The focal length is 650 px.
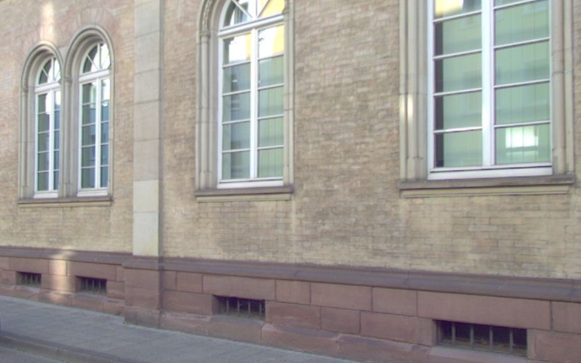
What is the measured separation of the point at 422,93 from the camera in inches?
263

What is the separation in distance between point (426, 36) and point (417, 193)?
5.04 ft

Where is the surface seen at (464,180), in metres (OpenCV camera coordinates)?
(1.58, 0.00, 6.30)

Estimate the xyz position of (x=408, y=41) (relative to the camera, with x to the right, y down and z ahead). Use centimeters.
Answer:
(115, -135, 674)

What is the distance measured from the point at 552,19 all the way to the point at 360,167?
7.13 feet

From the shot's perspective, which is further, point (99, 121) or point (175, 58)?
point (99, 121)

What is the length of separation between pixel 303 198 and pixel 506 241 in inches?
87.2

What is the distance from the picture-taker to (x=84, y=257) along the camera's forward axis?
10.1 metres

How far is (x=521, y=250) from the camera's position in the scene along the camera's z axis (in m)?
6.04

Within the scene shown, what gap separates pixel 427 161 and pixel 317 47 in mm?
1788

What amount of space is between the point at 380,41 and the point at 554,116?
184 centimetres

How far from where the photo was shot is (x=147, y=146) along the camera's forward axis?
8.80 metres

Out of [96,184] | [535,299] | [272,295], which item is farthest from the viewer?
[96,184]

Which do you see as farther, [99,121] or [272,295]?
[99,121]

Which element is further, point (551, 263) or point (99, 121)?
point (99, 121)

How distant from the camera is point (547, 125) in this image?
681 cm

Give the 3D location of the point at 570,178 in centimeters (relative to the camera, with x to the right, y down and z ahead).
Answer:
(228, -2, 575)

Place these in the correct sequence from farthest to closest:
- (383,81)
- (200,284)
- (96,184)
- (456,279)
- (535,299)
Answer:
(96,184) > (200,284) > (383,81) > (456,279) > (535,299)

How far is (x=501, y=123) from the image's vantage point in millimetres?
6421

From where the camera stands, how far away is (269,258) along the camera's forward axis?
762 cm

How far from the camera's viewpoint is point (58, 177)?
10.6 meters

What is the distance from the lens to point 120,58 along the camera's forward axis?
9820 millimetres

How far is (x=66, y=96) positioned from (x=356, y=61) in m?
5.73
